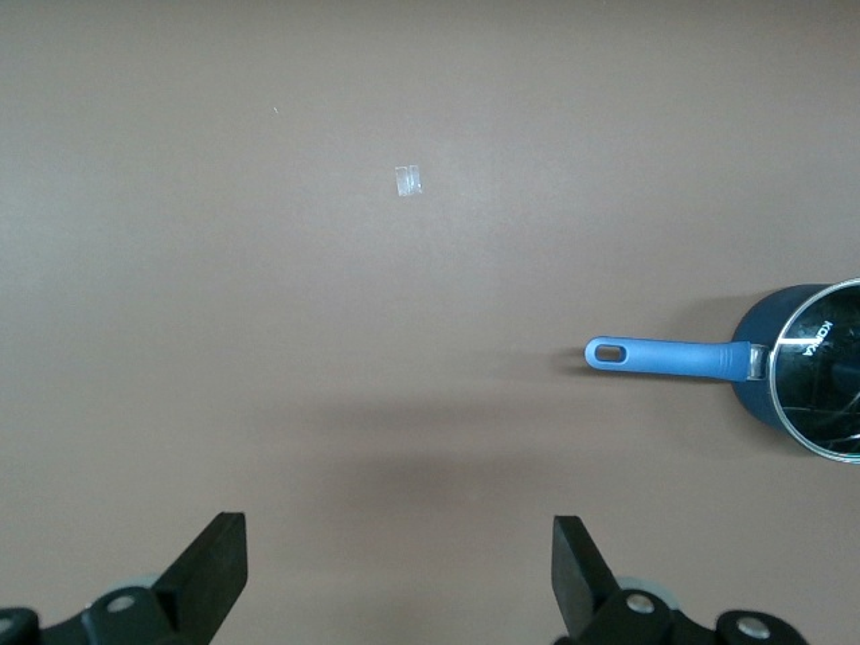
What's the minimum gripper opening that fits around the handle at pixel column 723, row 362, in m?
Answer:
0.029 m
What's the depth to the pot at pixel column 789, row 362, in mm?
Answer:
468 mm
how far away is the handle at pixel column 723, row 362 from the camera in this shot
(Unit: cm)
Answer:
46.9 cm
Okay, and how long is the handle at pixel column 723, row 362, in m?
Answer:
0.157 m
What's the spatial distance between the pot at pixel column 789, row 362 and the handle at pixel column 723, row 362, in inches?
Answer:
2.3 in
